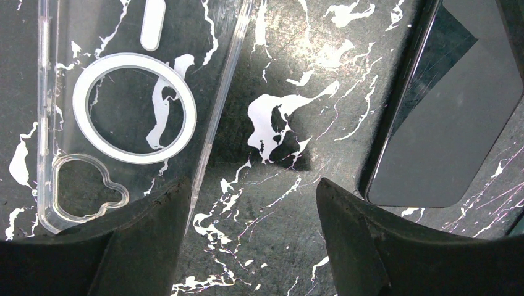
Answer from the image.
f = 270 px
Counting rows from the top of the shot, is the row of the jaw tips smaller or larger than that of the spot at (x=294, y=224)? The row number is smaller for the jaw tips.
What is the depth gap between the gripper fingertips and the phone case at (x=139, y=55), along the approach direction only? 27 mm more.
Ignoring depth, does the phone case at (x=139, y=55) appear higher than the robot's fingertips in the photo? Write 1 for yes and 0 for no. 1.
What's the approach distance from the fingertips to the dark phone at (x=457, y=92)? About 30 mm, forward only.
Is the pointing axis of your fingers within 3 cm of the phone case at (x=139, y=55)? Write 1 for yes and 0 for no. 0
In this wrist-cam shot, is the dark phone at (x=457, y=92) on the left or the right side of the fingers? Easy: right.
